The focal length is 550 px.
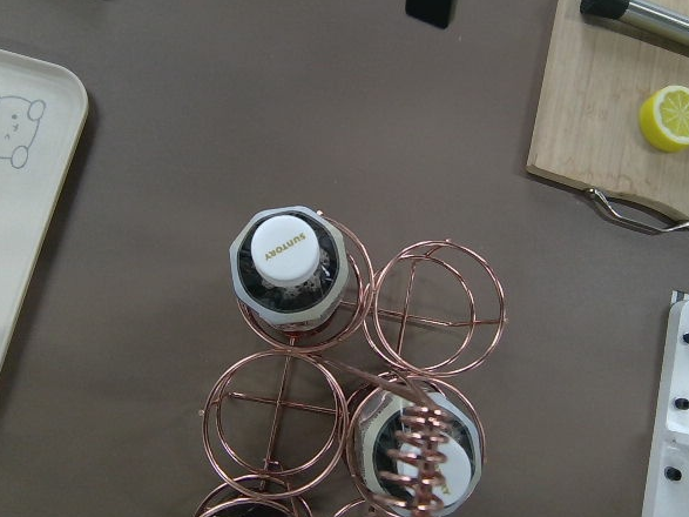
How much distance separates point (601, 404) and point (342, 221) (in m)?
0.284

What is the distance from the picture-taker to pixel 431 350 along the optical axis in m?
0.468

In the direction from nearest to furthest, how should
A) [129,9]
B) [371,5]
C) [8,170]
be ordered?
[8,170] → [129,9] → [371,5]

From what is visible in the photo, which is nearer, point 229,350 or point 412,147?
point 229,350

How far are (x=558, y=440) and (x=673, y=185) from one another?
26.6cm

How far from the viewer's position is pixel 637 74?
0.533 m

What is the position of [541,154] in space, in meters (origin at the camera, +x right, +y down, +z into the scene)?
(0.181, -0.095, 0.500)

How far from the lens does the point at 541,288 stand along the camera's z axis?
1.624 feet

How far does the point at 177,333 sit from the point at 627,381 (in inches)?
15.65

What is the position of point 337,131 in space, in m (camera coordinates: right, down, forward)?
(-0.006, -0.114, 0.488)

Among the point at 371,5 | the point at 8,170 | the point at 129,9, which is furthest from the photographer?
the point at 371,5

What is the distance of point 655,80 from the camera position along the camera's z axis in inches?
21.06

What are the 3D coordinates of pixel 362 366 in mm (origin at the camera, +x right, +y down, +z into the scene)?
(15, 90, 458)

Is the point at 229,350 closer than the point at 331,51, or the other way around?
the point at 229,350

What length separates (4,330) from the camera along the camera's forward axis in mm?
415

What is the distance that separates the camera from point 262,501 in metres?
0.406

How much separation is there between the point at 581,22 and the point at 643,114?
0.357 feet

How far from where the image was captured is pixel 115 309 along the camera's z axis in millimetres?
433

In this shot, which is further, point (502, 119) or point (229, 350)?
point (502, 119)

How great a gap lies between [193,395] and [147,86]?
261 mm

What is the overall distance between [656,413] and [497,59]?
36.1 centimetres

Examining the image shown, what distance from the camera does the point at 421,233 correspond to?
1.593 feet

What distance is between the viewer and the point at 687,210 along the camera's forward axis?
1.691 feet
